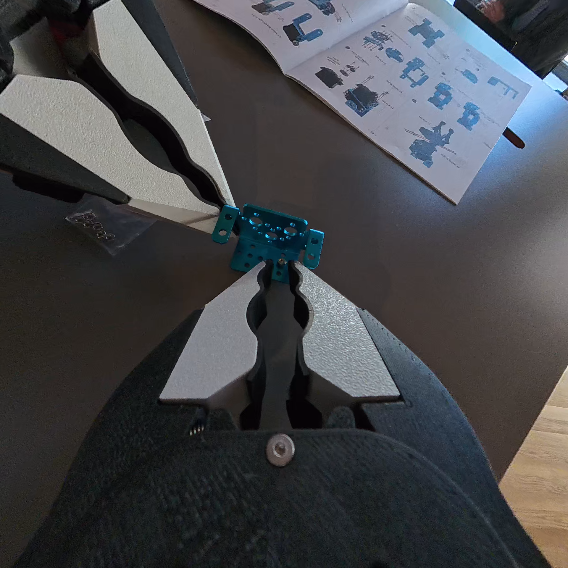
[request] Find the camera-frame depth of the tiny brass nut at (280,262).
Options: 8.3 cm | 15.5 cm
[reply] 15.5 cm
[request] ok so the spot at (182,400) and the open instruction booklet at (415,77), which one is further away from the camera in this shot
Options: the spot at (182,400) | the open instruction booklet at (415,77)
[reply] the open instruction booklet at (415,77)
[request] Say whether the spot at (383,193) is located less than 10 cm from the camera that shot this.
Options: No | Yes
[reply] No
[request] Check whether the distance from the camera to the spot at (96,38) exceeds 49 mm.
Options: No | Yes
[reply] Yes
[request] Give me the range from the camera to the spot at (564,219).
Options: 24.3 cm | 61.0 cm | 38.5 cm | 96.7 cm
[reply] 24.3 cm
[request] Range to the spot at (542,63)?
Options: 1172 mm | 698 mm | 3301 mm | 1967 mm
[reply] 1172 mm
